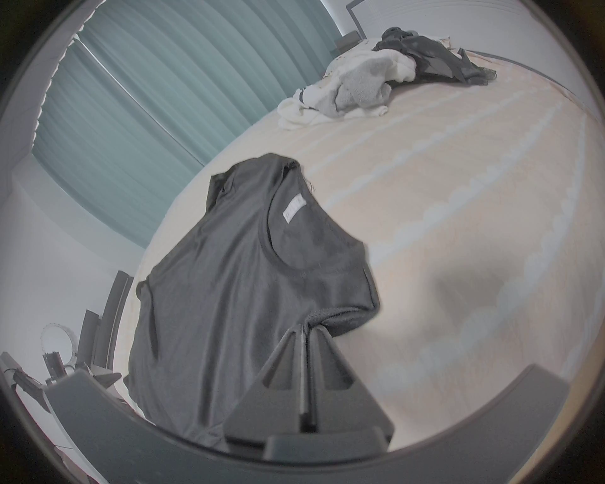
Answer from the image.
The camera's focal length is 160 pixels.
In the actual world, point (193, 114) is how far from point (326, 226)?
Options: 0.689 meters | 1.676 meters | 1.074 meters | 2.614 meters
1.676 meters
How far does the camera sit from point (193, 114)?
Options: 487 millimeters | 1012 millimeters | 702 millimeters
1012 millimeters
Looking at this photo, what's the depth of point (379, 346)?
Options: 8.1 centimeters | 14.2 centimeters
8.1 centimeters
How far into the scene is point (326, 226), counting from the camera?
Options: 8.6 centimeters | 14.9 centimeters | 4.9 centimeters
14.9 centimeters
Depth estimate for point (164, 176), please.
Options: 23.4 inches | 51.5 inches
51.5 inches
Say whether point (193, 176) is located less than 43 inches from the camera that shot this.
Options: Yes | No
No
